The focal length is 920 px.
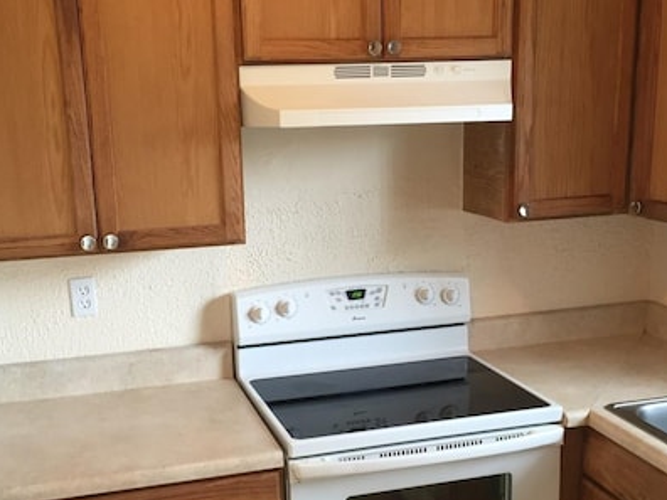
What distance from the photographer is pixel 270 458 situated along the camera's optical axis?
2093 mm

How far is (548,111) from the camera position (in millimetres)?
2466

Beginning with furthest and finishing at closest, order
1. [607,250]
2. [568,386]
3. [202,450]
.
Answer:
[607,250]
[568,386]
[202,450]

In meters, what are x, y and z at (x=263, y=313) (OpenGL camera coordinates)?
(-0.20, -0.18, -2.58)

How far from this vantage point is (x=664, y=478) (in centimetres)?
206

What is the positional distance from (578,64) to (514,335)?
2.87 ft

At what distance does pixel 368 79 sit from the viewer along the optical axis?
2.28 meters

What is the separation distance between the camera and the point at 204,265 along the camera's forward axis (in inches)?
101

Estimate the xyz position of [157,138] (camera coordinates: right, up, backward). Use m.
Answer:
(-0.42, 0.26, -2.18)

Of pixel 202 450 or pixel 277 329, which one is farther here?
pixel 277 329

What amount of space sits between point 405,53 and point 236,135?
1.52 ft

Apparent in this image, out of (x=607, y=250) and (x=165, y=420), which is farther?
(x=607, y=250)

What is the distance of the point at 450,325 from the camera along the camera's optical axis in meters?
2.79

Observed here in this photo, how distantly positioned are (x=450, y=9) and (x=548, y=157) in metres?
0.48

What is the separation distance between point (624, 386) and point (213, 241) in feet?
3.85

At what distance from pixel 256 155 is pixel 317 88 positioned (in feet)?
1.28

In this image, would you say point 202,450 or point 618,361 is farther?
point 618,361

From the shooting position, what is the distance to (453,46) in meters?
2.34

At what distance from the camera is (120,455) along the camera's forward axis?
2090 millimetres

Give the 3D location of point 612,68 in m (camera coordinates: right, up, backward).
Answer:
(0.74, 0.48, -2.50)

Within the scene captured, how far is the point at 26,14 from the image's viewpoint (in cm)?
205

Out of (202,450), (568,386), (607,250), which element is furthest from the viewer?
(607,250)

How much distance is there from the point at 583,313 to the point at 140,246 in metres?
1.49
